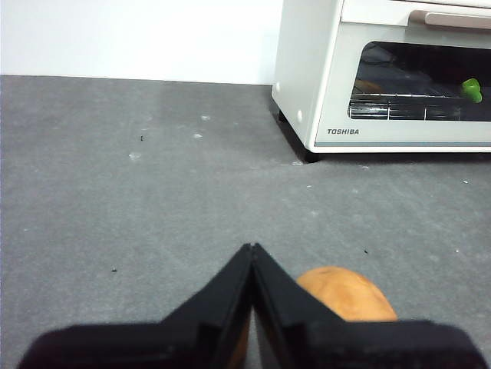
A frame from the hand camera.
Sideways and up-down adjustment to point the claw at the handle at pixel [432, 18]? Roughly is fine.
18 cm to the right / 10 cm up

Determine the axial distance between the fingertips and the handle at pixel [432, 18]. Roughly is fine.
28 cm

